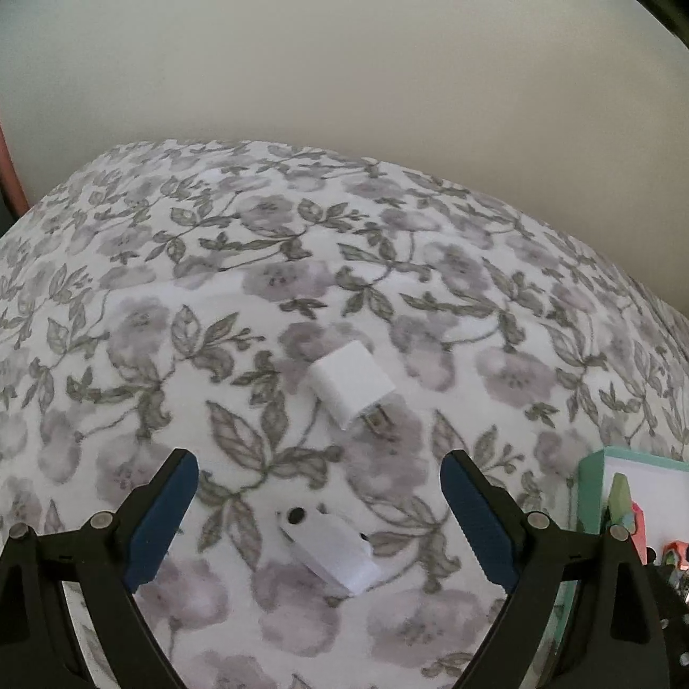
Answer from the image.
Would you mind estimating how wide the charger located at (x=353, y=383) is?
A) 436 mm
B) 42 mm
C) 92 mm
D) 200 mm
B)
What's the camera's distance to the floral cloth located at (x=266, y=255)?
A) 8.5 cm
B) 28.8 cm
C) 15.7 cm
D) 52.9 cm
B)
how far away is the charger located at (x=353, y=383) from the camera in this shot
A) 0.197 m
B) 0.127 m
A)
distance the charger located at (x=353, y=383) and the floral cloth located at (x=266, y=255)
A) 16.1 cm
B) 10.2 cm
A)
